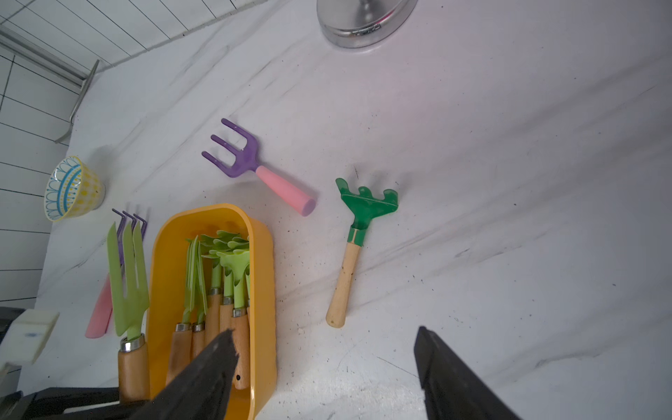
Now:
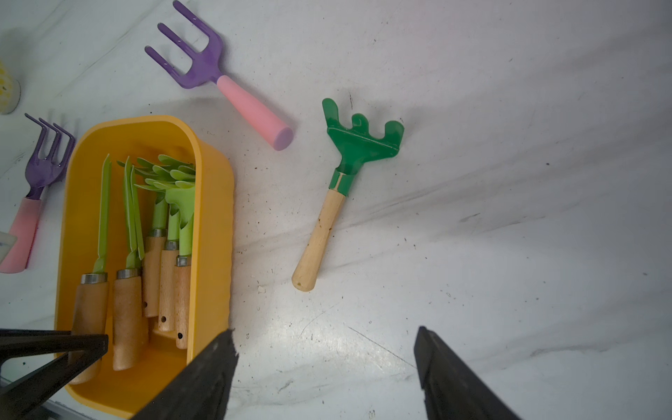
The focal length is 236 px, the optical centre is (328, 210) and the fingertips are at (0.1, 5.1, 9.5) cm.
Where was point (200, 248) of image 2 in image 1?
[255, 298]
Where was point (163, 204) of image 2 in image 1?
[218, 267]
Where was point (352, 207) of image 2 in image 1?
[367, 254]
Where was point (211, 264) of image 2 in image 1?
[263, 311]
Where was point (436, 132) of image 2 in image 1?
[425, 189]
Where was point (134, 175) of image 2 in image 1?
[200, 248]
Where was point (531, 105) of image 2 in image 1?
[493, 162]
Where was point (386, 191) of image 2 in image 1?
[393, 239]
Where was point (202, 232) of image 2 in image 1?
[256, 286]
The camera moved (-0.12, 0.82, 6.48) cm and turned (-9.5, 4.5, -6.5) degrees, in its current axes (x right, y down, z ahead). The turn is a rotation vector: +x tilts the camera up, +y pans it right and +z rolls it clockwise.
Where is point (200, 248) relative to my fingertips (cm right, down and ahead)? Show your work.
Same point in image 1: (255, 298)
Lens distortion: small
Without the rotation = (255, 298) rotated by (9.5, -4.5, 6.5) degrees = (231, 248)
Disparity in x = 231 − 200 = 31 px
Pixels from centre = 231 − 328 = -97 px
Depth = (focal length × move right − pixels from centre × move ahead) / disparity = (236 × (-0.12) − (-97) × 6.48) / 31 = (-28.32 − (-628.56)) / 31 = 600.24 / 31 = 19.4 cm
Right of the camera = (x − centre x) × depth / focal length = (200 − 328) × 19.4 / 236 = -10.5 cm
Down from the camera = (y − centre y) × depth / focal length = (248 − 210) × 19.4 / 236 = 3.1 cm
From the fingertips = (right, down, depth) − fingertips = (-10.5, 3.1, 19.4) − (0.1, 5.1, 9.5) = (-10.6, -2.0, 9.9) cm
Between the fingers? no
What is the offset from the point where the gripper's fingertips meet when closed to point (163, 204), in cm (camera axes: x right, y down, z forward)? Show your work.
Same point in image 1: (218, 267)
Lens distortion: small
Without the rotation = (218, 267) rotated by (9.5, -4.5, 6.5) degrees = (194, 214)
Disparity in x = 194 − 163 = 31 px
Pixels from centre = 194 − 328 = -134 px
Depth = (focal length × move right − pixels from centre × move ahead) / disparity = (236 × (-0.12) − (-134) × 6.48) / 31 = (-28.32 − (-868.32)) / 31 = 840 / 31 = 27.1 cm
Right of the camera = (x − centre x) × depth / focal length = (163 − 328) × 27.1 / 236 = -18.9 cm
Down from the camera = (y − centre y) × depth / focal length = (204 − 210) × 27.1 / 236 = -0.7 cm
From the fingertips = (right, down, depth) − fingertips = (-18.9, -0.7, 27.1) − (0.1, 5.1, 9.5) = (-19.0, -5.8, 17.6) cm
Between the fingers? no
